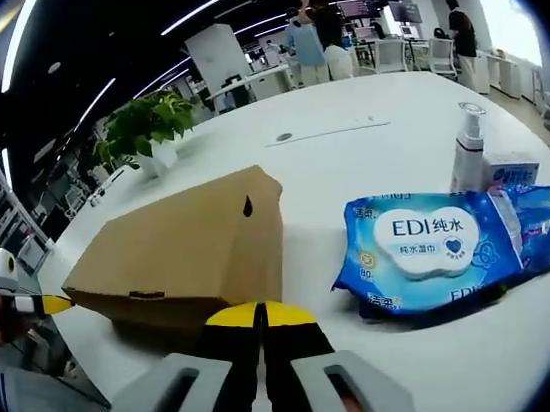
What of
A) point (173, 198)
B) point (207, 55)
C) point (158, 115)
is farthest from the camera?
point (207, 55)

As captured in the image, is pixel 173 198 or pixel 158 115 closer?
pixel 173 198

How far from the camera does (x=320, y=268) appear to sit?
20.6 centimetres

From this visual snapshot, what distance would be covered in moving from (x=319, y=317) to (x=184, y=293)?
0.124m

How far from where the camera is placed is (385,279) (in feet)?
0.466

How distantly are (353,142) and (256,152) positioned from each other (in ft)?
0.725

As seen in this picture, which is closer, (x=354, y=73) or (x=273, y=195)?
(x=273, y=195)

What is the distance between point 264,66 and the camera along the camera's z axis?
14.719 feet

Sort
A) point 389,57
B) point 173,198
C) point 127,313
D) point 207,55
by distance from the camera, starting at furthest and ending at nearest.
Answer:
point 207,55 > point 389,57 > point 173,198 > point 127,313

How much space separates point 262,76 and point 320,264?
3.114m

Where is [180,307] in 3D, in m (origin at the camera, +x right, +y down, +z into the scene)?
(-0.055, 0.060, 0.104)

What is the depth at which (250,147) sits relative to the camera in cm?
51.4

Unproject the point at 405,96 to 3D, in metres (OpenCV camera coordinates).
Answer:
(0.386, -0.319, 0.467)

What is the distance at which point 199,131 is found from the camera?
3.050 feet

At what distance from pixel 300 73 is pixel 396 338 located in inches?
117.21

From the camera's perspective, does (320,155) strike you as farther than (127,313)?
Yes

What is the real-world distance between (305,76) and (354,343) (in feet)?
9.261

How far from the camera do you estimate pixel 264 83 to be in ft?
8.896

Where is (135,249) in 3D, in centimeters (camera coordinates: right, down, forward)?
(-12.4, 3.9, 15.5)

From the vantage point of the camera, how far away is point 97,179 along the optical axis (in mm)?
3793

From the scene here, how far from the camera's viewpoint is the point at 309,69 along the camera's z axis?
7.230 ft

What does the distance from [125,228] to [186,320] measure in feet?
0.520

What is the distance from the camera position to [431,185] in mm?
225
